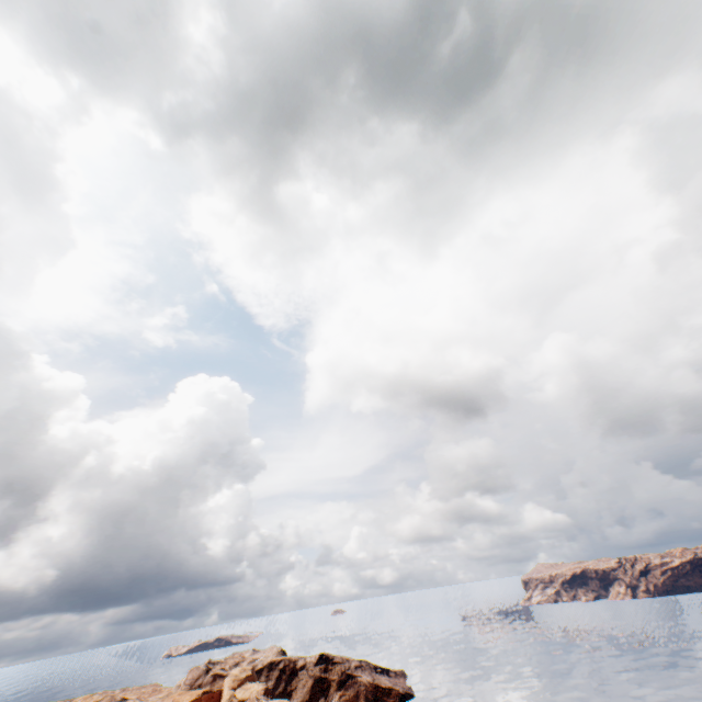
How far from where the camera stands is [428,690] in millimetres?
79562

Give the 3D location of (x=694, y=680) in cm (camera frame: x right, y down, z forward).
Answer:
(6221, 5963, 6350)

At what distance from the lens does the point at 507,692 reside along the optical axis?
7131 cm

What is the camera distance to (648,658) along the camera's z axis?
77.9 metres

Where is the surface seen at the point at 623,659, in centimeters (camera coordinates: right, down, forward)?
(6183, 7005, 7962)

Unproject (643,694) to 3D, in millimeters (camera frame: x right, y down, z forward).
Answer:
(50932, 59914, 61156)

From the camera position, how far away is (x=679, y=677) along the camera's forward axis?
65875 millimetres

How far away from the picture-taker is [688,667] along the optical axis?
229 ft

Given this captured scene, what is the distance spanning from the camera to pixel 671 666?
235 ft

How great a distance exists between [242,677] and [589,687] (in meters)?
70.0

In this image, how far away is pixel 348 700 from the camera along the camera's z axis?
7575 centimetres

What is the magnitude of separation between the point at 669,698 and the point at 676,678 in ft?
36.0

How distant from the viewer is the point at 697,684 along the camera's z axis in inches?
2427

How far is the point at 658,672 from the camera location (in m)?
69.3
